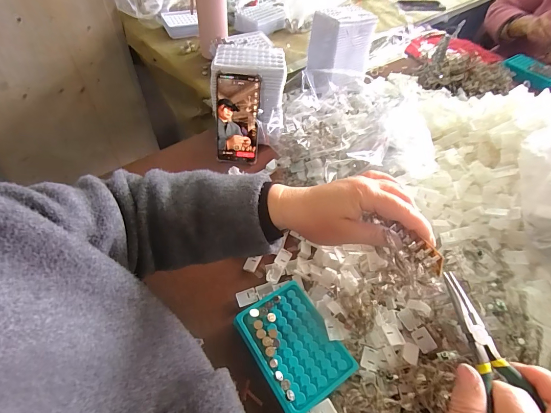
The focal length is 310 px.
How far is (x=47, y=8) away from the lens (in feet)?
2.38

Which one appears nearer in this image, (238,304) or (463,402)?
(463,402)

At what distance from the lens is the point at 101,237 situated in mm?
279

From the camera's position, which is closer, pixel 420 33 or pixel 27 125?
pixel 27 125

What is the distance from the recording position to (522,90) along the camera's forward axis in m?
0.63

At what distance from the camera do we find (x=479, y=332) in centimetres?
22.3

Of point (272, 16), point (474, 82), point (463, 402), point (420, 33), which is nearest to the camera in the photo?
point (463, 402)

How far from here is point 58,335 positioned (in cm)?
20.3

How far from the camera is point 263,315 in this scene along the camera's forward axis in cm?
40.1

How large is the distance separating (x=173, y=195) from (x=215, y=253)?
0.08 m

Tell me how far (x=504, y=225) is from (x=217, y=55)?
0.54 m

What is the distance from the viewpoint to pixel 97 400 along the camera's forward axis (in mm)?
225

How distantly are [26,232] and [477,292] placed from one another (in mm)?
501

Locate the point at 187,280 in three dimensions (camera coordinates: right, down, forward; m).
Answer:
(-0.131, 0.109, 0.448)

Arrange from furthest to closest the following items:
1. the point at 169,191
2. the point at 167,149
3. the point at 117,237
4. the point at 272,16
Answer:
the point at 272,16
the point at 167,149
the point at 169,191
the point at 117,237

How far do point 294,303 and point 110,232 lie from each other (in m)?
0.25

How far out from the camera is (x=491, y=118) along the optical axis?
1.837ft

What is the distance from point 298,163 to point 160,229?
0.28 m

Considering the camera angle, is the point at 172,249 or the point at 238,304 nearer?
the point at 172,249

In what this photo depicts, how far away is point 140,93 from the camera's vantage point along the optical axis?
1057 mm

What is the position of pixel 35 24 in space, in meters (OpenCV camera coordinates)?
(-0.592, -0.447, 0.731)

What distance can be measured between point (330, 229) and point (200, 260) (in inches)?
6.18

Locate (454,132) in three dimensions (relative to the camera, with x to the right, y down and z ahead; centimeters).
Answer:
(33.5, -13.9, 58.8)
